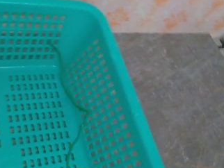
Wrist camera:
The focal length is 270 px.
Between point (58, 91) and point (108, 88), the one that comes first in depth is point (108, 88).
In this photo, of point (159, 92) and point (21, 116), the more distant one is point (159, 92).
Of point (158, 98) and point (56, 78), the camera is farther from point (158, 98).
